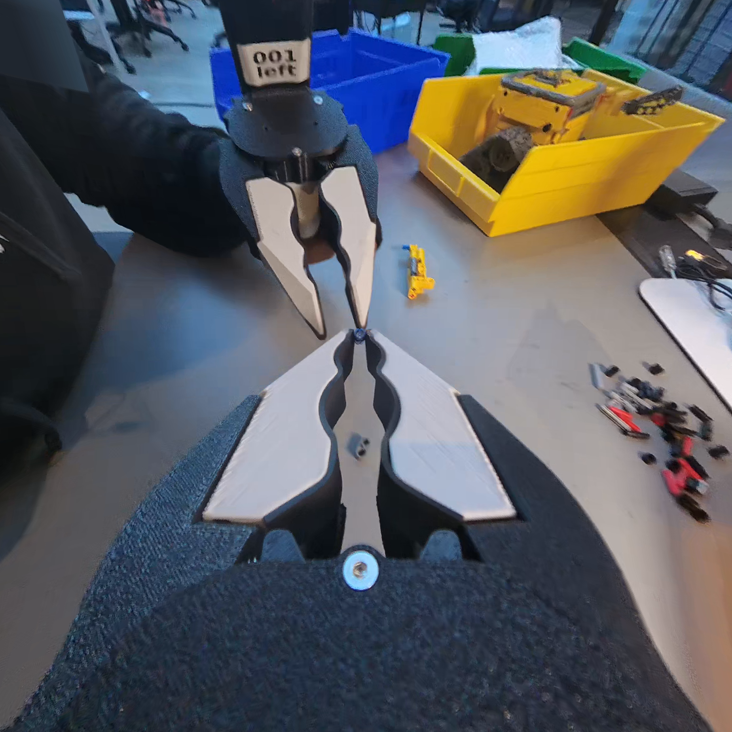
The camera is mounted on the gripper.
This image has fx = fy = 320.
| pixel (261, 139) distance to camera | 188 millimetres |
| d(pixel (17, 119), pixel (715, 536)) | 594 millimetres |
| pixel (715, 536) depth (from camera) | 206 millimetres |
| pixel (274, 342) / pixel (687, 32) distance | 6084 millimetres |
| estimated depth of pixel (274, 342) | 278 millimetres |
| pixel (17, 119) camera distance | 255 millimetres |
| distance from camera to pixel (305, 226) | 233 millimetres |
